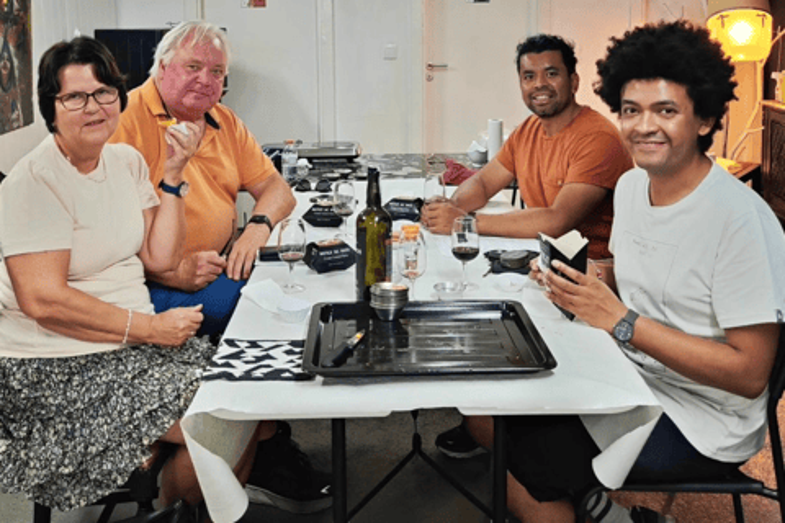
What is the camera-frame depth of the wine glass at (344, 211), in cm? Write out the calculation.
Opposite edges: (344, 180), (345, 237)
Physical span across the view ≈ 20.1 cm
Span in pixels = √((345 - 344)² + (237 - 180)²) = 57 px
Focal length ≈ 860 px
Depth = focal length · physical span / span in pixels = 860 · 20.1 / 57 = 303.3 cm
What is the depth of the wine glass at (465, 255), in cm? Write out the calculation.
Opposite edges: (462, 215), (465, 289)
Physical span across the view ≈ 19.5 cm
Span in pixels = √((465 - 462)² + (289 - 215)²) = 74 px
Depth = focal length · physical span / span in pixels = 860 · 19.5 / 74 = 226.6 cm
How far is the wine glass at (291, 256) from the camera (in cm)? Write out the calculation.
Opposite edges: (291, 218), (291, 293)
Physical span across the view ≈ 20.0 cm
Span in pixels = 293 - 218 = 75 px
Depth = focal length · physical span / span in pixels = 860 · 20.0 / 75 = 229.3 cm
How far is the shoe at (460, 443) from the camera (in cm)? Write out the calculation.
Opposite edges: (435, 441), (485, 452)
Physical span across the view ≈ 18.1 cm
Span in pixels = √((485 - 435)² + (452 - 441)²) = 51 px
Depth = focal length · physical span / span in pixels = 860 · 18.1 / 51 = 305.2 cm
